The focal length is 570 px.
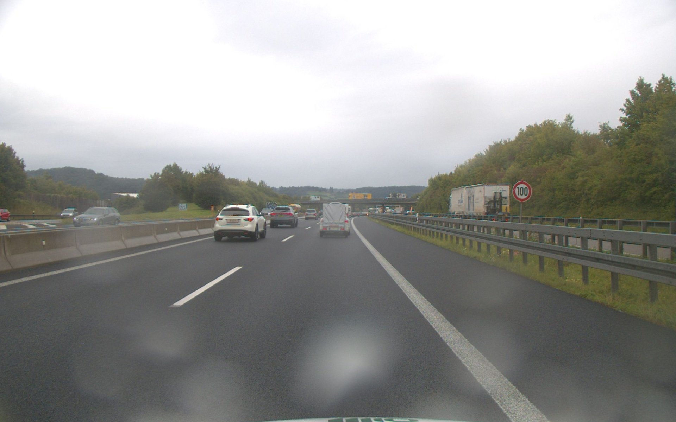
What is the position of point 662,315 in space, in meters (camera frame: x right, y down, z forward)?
(4.72, 1.52, 8.41)

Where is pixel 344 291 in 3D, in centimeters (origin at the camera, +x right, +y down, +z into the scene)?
(1, 149, 1065)

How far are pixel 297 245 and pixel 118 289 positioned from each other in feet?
44.0

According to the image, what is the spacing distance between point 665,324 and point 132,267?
11.7 m

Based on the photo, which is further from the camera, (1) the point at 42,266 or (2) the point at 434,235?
(2) the point at 434,235

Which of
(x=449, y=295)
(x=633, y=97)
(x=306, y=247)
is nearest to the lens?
(x=449, y=295)

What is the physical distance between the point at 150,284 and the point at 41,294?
6.44 ft

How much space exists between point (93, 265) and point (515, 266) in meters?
11.2

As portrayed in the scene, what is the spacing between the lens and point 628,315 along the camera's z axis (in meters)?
8.58

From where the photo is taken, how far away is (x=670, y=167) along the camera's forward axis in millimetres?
38838

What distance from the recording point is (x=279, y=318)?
26.4ft

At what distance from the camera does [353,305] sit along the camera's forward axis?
29.6 ft

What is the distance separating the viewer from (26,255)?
44.9 feet

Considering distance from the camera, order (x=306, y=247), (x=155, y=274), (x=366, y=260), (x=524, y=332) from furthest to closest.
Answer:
(x=306, y=247) > (x=366, y=260) > (x=155, y=274) > (x=524, y=332)

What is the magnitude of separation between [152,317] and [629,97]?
54.3 m

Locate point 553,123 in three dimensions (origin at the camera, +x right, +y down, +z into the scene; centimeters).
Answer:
(2866, -1098, 7763)

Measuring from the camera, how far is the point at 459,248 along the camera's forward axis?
867 inches

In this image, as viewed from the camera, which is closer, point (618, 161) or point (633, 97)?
point (618, 161)

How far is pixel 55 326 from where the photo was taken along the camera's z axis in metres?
7.39

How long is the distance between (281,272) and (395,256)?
19.0 feet

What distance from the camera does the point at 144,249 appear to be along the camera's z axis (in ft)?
67.4

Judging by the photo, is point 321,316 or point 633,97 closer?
point 321,316

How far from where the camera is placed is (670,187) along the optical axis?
3887cm
